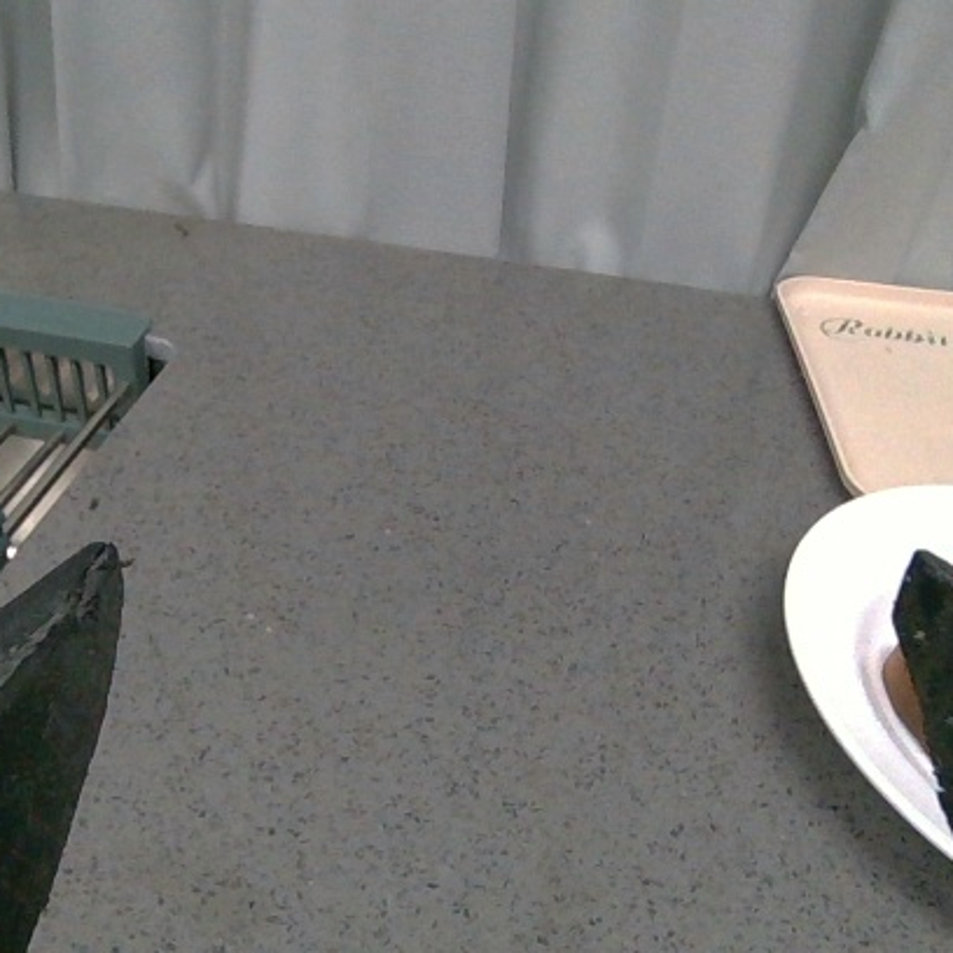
From where the picture was taken, the plate at column 849, row 561 is about 40.3cm away.
In the photo, the plate at column 849, row 561 is found to the right of the gripper.
